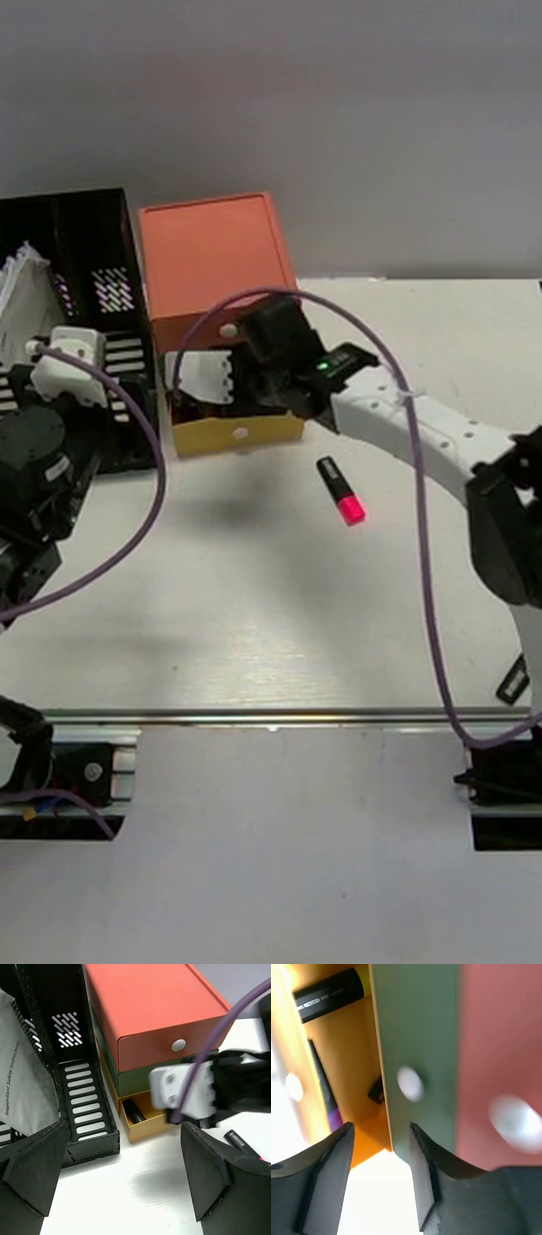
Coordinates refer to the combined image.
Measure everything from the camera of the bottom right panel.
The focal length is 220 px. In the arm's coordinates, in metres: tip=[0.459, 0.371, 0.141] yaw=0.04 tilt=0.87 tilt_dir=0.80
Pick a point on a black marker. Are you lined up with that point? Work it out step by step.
Black marker: pixel (329, 995)
Spot straight below the gripper: (321, 1095)
Offset right in the picture ~ 0.016 m
Offset up in the picture ~ 0.090 m
Picture right, in the arm's axes = (cos(yaw), sin(yaw)) = (cos(0.04), sin(0.04)) = (0.999, 0.040)
Picture up, in the arm's axes = (-sin(yaw), cos(yaw)) = (-0.040, 0.999)
Move = offset right * picture right + offset up * picture up = 0.016 * (0.999, 0.040) + 0.090 * (-0.040, 0.999) = (0.012, 0.091) m
Target = tip + move = (0.459, 0.371) + (0.012, 0.091) = (0.471, 0.462) m
Distance to move = sqrt(0.012**2 + 0.091**2) = 0.092 m
Lined up (within 0.02 m)? 0.092 >= 0.02, so no
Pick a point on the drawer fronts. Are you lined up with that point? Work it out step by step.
Drawer fronts: pixel (428, 1048)
Spot straight below the gripper: (321, 1095)
Offset right in the picture ~ 0.024 m
Offset up in the picture ~ 0.052 m
Picture right, in the arm's axes = (cos(yaw), sin(yaw)) = (cos(0.04), sin(0.04)) = (0.999, 0.040)
Picture up, in the arm's axes = (-sin(yaw), cos(yaw)) = (-0.040, 0.999)
Move = offset right * picture right + offset up * picture up = 0.024 * (0.999, 0.040) + 0.052 * (-0.040, 0.999) = (0.022, 0.053) m
Target = tip + move = (0.459, 0.371) + (0.022, 0.053) = (0.481, 0.424) m
Distance to move = sqrt(0.022**2 + 0.053**2) = 0.057 m
Lined up (within 0.02 m)? 0.057 >= 0.02, so no
